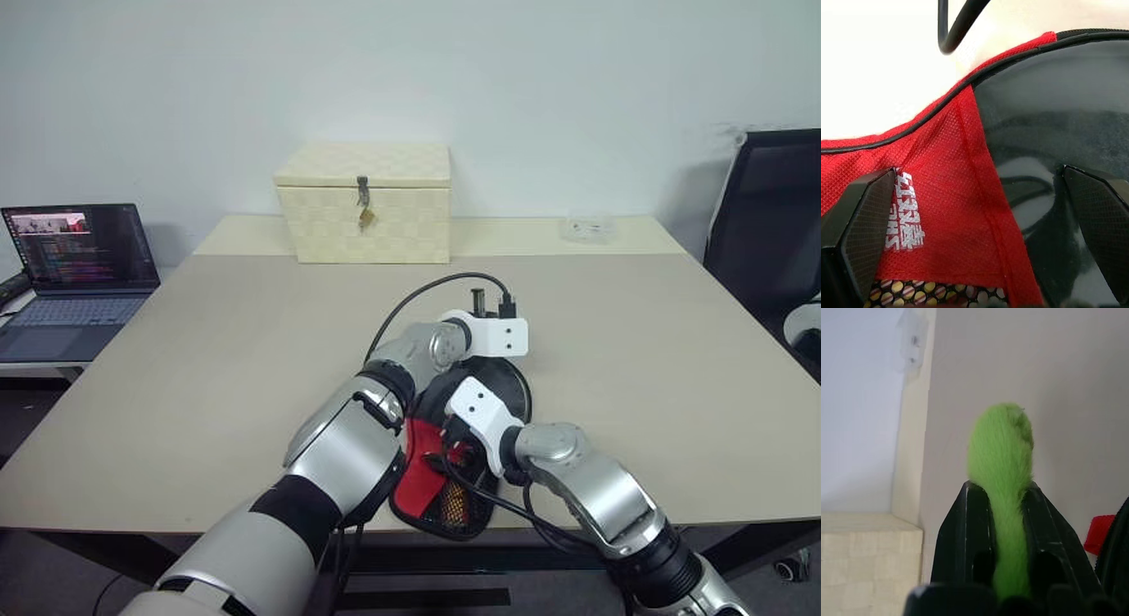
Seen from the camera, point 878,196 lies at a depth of 0.079 meters.
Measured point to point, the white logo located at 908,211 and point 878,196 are 0.017 meters apart.
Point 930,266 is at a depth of 0.086 meters.
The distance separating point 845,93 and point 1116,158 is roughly 0.130 meters.
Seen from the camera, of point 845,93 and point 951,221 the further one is point 845,93.
